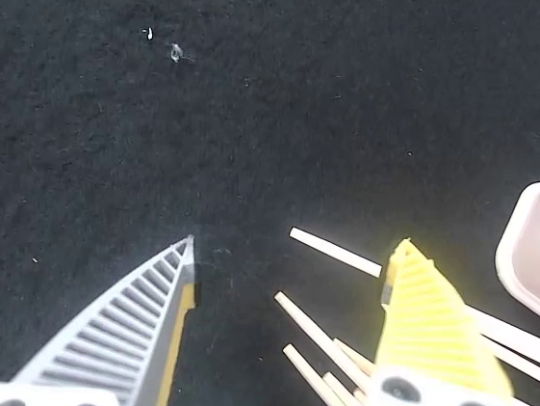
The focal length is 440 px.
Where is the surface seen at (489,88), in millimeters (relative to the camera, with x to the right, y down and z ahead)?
(130, -68, 266)

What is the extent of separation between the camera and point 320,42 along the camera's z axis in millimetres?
245

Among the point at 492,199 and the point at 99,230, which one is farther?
the point at 492,199

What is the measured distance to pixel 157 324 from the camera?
95 mm

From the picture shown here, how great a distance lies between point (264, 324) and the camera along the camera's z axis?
19.4 centimetres

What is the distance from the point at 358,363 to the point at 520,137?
6.43 inches

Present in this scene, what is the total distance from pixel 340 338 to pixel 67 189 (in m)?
0.138

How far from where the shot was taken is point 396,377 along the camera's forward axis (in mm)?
80

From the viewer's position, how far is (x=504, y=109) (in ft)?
0.867

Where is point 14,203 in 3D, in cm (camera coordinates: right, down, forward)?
(-11.0, 0.0, 18.4)

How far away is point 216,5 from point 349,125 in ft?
0.321

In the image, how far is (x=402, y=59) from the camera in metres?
0.256

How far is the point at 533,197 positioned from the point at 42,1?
0.904 feet

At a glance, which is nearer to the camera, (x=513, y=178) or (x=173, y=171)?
(x=173, y=171)

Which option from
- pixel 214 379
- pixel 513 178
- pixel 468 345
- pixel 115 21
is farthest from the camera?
pixel 513 178

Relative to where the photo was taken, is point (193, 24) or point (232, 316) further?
point (193, 24)

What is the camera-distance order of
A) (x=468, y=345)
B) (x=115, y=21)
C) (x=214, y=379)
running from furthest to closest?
(x=115, y=21) > (x=214, y=379) > (x=468, y=345)

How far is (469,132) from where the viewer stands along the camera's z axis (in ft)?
0.829

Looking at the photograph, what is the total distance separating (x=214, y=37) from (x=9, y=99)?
0.105 meters

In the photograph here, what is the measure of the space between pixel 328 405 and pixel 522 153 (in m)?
0.177

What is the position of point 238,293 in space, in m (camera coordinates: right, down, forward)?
(-0.014, 0.040, 0.195)

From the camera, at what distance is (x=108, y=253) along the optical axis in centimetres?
18.7

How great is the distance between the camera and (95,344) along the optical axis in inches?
3.45
